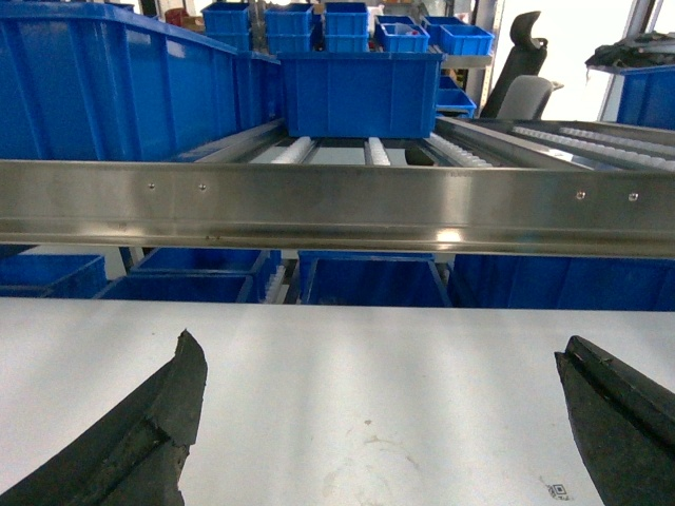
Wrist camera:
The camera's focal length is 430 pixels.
Kindly provide the distance between point (110, 324) and point (140, 449). Answer in m. Answer: 0.509 meters
Point (135, 34) is how far from the camera, in m? Answer: 0.467 meters
Estimate the camera's range to point (538, 268). Answer in m. Answer: 0.821 meters
Estimate how far from the lens point (400, 422) is. Answer in m. Answer: 0.395 meters
Please tell me whether point (591, 435) or point (110, 324) is farther from the camera. Answer: point (110, 324)
How far is it from point (135, 34) over to point (538, 268), in m? Answer: 0.749 meters
Distance of point (140, 449) from the lens, in m? Answer: 0.078 meters
Camera distance of point (357, 334), in m? Answer: 0.504 meters
